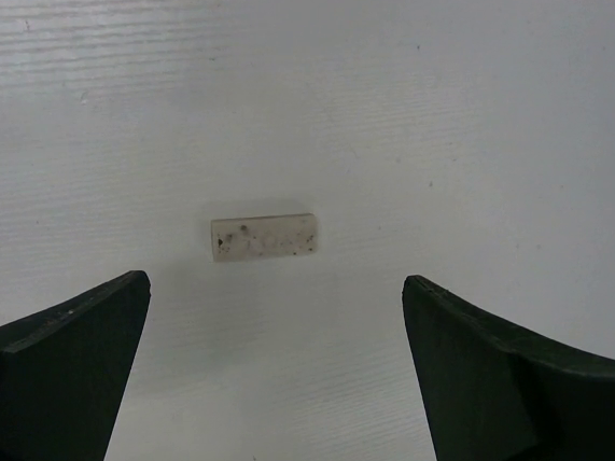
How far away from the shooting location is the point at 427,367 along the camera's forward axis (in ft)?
0.41

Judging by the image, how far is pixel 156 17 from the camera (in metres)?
0.19

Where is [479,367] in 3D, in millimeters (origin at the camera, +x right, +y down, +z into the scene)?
(37, 29, 90)

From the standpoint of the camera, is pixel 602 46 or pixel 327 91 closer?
pixel 327 91

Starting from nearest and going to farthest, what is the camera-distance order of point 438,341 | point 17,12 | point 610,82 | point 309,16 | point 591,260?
point 438,341, point 17,12, point 309,16, point 610,82, point 591,260

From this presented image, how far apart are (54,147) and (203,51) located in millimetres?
81

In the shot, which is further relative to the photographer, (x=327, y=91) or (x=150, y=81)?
(x=327, y=91)

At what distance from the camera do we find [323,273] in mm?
235

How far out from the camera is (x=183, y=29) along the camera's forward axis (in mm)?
191

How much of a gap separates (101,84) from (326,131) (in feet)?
0.36

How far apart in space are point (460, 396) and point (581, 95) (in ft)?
0.79

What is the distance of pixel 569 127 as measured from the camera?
10.40 inches

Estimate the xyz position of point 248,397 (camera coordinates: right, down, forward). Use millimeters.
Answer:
(-34, 96, 238)

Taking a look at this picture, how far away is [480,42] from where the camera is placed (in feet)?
0.77

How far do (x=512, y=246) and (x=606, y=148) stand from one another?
8.9cm

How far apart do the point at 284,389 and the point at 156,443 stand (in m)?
0.08

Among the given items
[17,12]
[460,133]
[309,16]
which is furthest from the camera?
[460,133]

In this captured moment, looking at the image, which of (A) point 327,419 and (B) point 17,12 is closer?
(B) point 17,12

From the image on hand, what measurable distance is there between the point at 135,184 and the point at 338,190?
0.10 m

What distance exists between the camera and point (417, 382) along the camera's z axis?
270mm

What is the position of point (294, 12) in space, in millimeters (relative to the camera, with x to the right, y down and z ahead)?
(-6, -106, 204)

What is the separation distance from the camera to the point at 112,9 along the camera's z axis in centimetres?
18.1

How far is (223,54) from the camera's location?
0.649 ft
